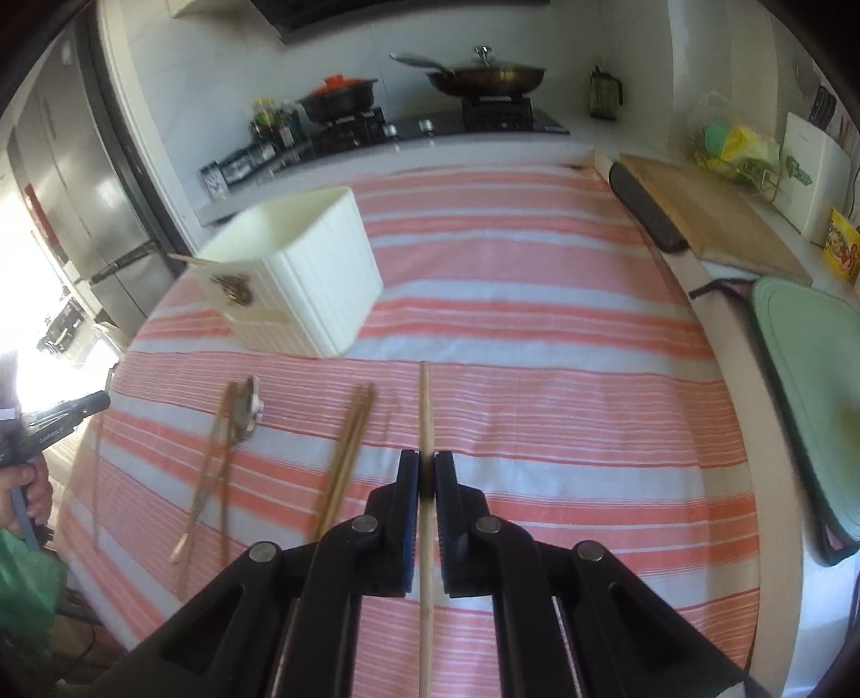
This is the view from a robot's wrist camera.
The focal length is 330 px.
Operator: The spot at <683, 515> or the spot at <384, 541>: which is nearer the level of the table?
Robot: It's the spot at <683, 515>.
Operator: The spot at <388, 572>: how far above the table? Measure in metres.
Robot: It's 0.148 m up.
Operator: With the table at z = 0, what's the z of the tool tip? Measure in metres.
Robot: I'd estimate 0.098 m.
